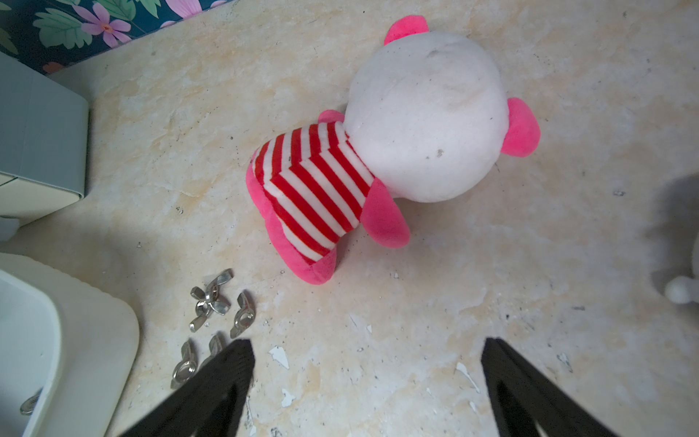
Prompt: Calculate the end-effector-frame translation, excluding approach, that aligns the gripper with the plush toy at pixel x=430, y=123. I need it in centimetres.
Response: Right by 4.1 centimeters, then up by 6.9 centimeters.

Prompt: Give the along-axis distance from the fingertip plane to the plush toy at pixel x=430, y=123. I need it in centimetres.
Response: 8.4 centimeters.

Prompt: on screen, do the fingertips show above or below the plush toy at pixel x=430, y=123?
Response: Below.

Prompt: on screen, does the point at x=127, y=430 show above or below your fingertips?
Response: Below.

